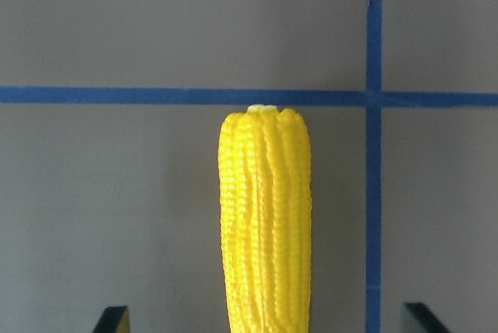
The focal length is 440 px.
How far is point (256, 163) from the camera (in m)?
0.227
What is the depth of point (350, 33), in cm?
27.3
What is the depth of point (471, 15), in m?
0.279
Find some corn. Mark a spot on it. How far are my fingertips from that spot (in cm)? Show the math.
Where the fingertips would meet: at (260, 314), depth ≈ 16.0 cm
Corn: at (263, 151), depth ≈ 22.6 cm
Ahead = object depth - fingertip depth = 22.6 - 16.0 = 6.6 cm
Right of the fingertips ≈ 0.6 cm
Down from the fingertips ≈ -5.9 cm
Straight-line distance = sqrt(ahead^2 + right^2 + down^2) = sqrt(6.6^2 + 0.6^2 + (-5.9)^2) = 8.9 cm
